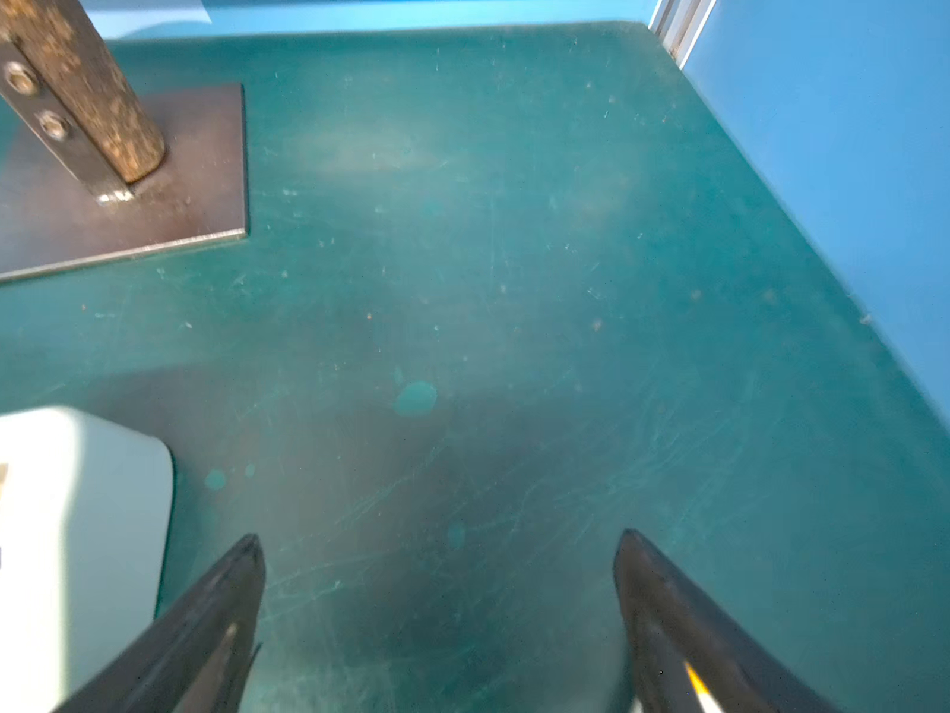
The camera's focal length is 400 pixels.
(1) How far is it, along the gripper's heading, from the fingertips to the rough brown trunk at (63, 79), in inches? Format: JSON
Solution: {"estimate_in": 6.1}
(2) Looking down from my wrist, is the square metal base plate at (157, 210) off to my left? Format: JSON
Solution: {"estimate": true}
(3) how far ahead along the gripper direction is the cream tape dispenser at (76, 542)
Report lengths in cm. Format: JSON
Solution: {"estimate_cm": 1.4}
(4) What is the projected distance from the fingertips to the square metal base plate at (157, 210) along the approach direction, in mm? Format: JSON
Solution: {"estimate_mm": 176}
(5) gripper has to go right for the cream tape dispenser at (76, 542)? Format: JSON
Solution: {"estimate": false}
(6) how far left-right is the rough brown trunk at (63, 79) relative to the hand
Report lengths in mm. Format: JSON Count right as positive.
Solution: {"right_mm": -175}
